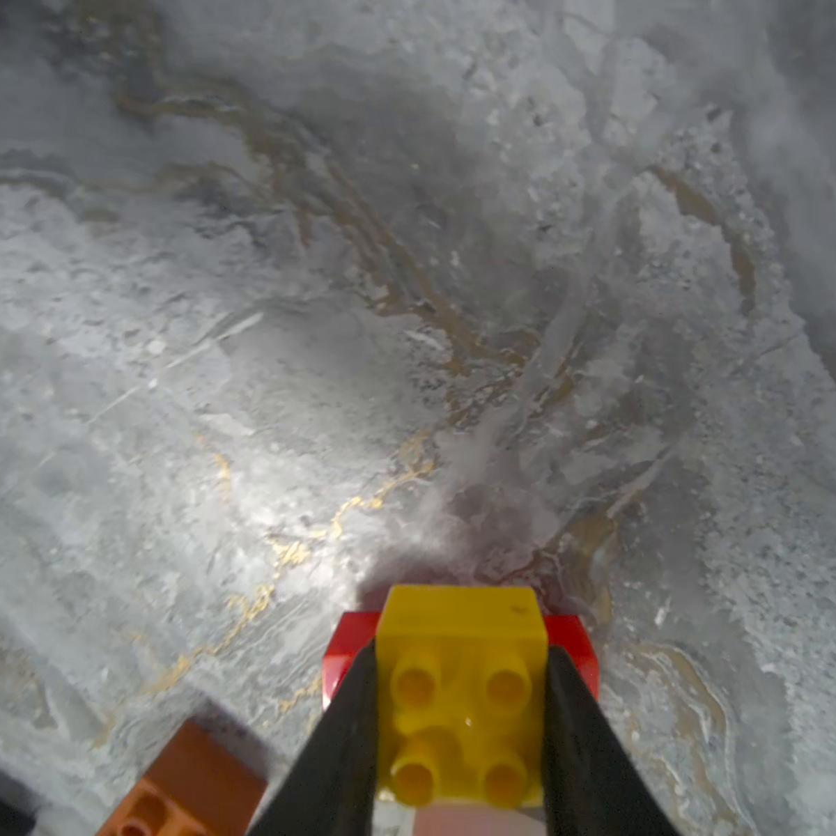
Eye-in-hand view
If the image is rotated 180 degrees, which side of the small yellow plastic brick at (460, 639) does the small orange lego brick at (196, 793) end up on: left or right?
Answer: right
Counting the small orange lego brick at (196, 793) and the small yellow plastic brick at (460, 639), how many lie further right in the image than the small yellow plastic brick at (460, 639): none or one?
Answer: none
